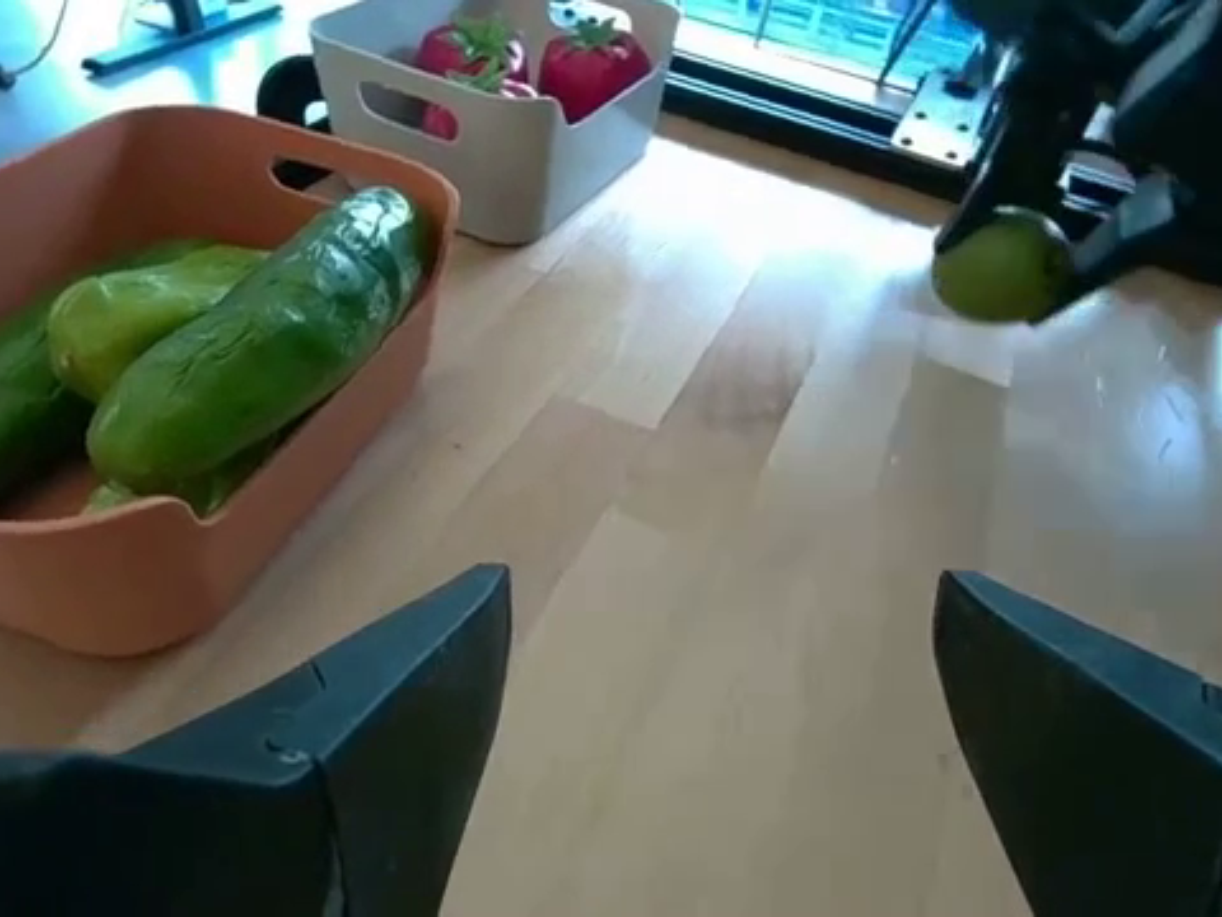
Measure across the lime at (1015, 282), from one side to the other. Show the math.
Physical size: about 4.7 cm
Opposite edges: (976, 233), (1042, 317)
Size in the image = sqrt((1042 - 976)^2 + (317 - 233)^2) = 107 px
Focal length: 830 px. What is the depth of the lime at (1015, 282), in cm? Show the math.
Depth = focal length * physical size / size in the image = 830 * 4.7 / 107 = 36.5 cm
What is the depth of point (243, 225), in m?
0.350
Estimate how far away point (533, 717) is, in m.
0.252
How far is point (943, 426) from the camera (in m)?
0.378
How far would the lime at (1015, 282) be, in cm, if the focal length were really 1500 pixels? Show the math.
Depth = focal length * physical size / size in the image = 1500 * 4.7 / 107 = 65.9 cm
